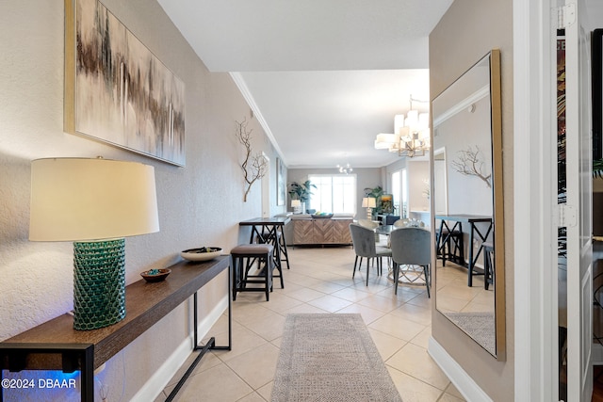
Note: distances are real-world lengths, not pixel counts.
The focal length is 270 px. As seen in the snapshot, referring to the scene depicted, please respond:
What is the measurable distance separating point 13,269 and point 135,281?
63 centimetres

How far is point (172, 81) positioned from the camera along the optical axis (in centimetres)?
187

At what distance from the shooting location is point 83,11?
1095mm

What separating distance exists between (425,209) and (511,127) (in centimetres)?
733

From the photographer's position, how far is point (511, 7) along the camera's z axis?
1.21 m

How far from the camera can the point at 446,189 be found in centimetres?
183

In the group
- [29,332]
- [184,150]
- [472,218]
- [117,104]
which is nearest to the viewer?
[29,332]

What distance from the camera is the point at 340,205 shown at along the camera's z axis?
1143cm

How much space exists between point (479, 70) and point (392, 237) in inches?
87.3

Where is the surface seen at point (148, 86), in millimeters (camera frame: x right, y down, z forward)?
(-888, -667, 1562)

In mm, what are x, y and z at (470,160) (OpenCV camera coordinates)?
(970, -232, 1545)

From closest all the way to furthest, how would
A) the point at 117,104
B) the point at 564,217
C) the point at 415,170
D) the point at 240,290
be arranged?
the point at 564,217 → the point at 117,104 → the point at 240,290 → the point at 415,170

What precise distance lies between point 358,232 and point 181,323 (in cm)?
257

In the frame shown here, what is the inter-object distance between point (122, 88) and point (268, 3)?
104 cm

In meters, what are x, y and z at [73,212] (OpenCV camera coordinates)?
(-0.68, 0.03, 0.81)

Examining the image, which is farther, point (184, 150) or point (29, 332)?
point (184, 150)

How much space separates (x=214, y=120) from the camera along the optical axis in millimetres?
2717

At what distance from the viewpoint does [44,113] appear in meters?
0.96

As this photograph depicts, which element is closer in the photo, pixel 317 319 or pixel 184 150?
pixel 184 150

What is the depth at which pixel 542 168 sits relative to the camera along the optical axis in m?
1.10

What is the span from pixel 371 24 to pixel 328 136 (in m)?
4.26

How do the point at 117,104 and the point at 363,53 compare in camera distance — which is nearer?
the point at 117,104

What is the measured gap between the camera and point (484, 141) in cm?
142
